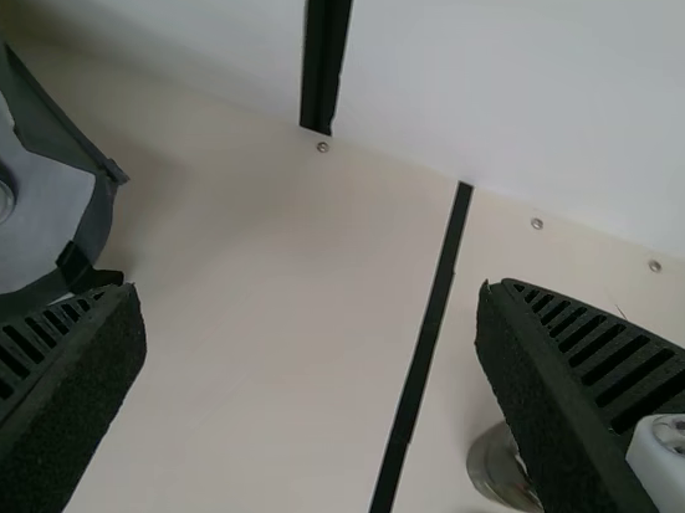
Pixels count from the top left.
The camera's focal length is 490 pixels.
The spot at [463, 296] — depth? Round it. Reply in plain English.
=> Close to 49 cm.
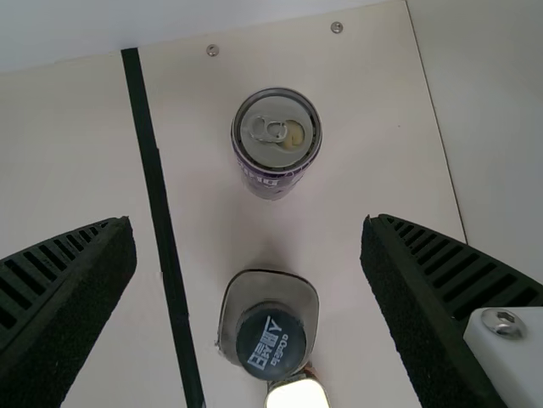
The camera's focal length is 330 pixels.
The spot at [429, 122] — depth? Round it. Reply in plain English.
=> Close to 36 cm.
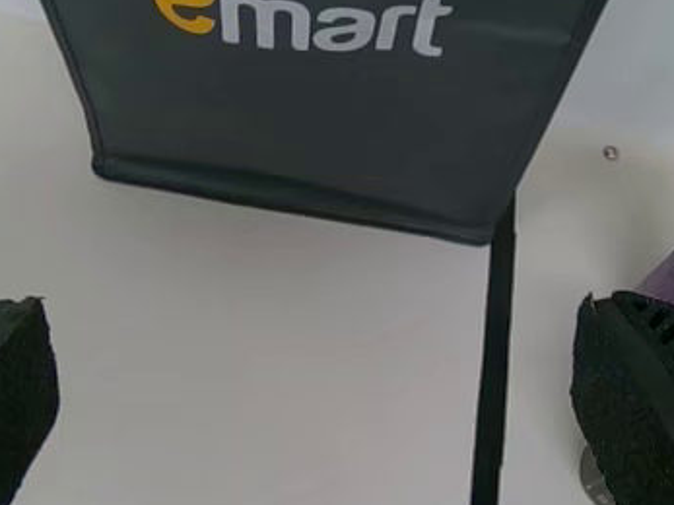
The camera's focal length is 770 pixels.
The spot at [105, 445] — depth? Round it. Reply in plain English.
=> Close to 47 cm.
